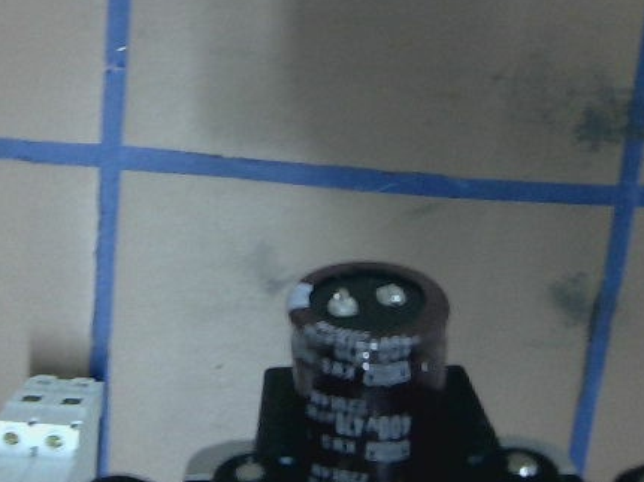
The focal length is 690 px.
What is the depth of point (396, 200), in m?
0.32
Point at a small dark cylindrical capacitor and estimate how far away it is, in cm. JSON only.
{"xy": [369, 321], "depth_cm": 13.1}
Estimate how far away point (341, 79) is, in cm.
31.4
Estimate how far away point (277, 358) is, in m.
0.34
